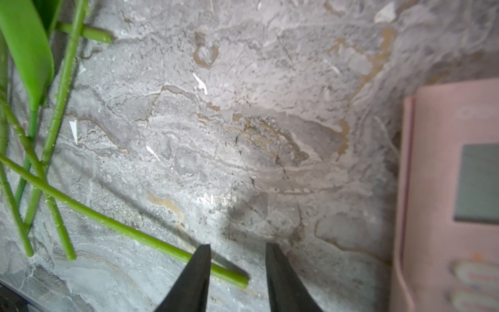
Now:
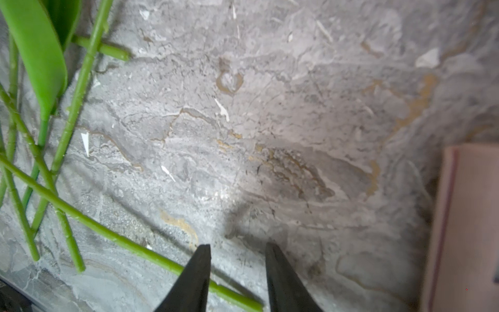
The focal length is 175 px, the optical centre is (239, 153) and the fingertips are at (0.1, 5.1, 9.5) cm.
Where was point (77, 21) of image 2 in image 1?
[60, 7]
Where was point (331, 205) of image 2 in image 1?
[306, 168]
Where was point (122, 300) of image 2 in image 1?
[114, 289]
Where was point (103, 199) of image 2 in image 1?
[93, 186]
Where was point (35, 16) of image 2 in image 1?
out of view
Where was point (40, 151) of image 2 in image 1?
[30, 142]
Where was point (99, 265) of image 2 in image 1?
[91, 255]
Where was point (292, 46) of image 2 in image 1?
[261, 14]
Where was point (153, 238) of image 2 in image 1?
[141, 221]
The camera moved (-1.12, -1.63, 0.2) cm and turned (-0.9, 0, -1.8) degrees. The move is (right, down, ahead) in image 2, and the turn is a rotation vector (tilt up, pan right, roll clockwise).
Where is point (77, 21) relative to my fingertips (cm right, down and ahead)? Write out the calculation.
Same point in image 1: (60, 7)
Lens distortion: small
With the camera's turn undone = (60, 7) rotated by (0.9, 0, 1.8) degrees = (62, -3)
Disparity in y = -3 - 21 = -24 px
Pixels from centre = -3 - 153 = -156 px
Depth = (focal length · move down - pixels from centre · move ahead) / disparity = (175 · (-1.63) - (-156) · 0.2) / (-24) = (-285.25 - (-31.2)) / (-24) = -254.05 / (-24) = 10.6 cm
Right of the camera ≈ -9.9 cm
Down from the camera ≈ -7.5 cm
Offset = (right, down, depth) - fingertips = (-9.9, -7.5, 10.6) - (0.1, 5.1, 9.5) = (-10.0, -12.6, 1.1) cm
Between the fingers? no
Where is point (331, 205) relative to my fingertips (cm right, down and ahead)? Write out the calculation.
Same point in image 1: (306, 168)
Lens distortion: small
With the camera's turn undone = (306, 168) rotated by (0.9, 0, 1.8) degrees = (305, 167)
Disparity in y = 167 - 205 = -38 px
Pixels from centre = 167 - 153 = 14 px
Depth = (focal length · move down - pixels from centre · move ahead) / disparity = (175 · (-1.63) - 14 · 0.2) / (-38) = (-285.25 - 2.8) / (-38) = -288.05 / (-38) = 7.6 cm
Right of the camera ≈ 4.0 cm
Down from the camera ≈ 2.1 cm
Offset = (right, down, depth) - fingertips = (4.0, 2.1, 7.6) - (0.1, 5.1, 9.5) = (3.9, -3.0, -1.9) cm
Between the fingers? no
